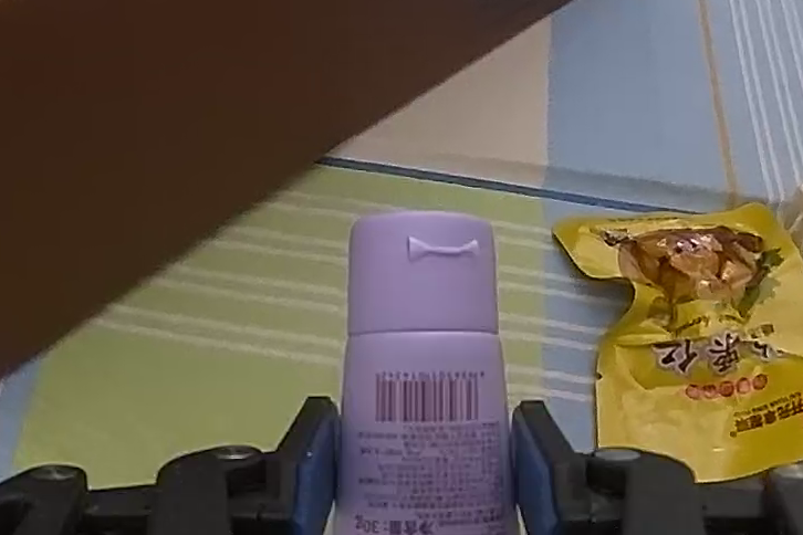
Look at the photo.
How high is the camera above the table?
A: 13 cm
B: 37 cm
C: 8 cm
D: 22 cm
D
